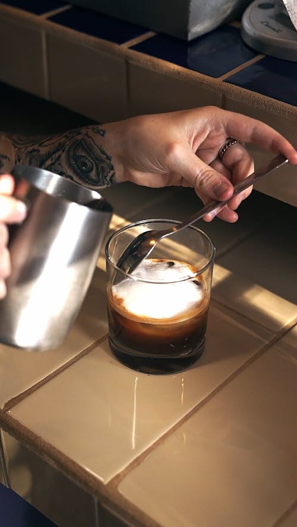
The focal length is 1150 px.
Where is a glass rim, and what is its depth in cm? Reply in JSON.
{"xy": [155, 281], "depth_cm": 82.2}
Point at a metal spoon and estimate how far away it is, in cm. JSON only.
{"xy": [155, 236], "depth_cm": 83.1}
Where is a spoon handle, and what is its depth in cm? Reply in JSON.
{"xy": [237, 189], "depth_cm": 84.8}
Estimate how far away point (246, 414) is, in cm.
83.2
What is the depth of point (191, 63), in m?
0.945
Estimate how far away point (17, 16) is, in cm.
103.7
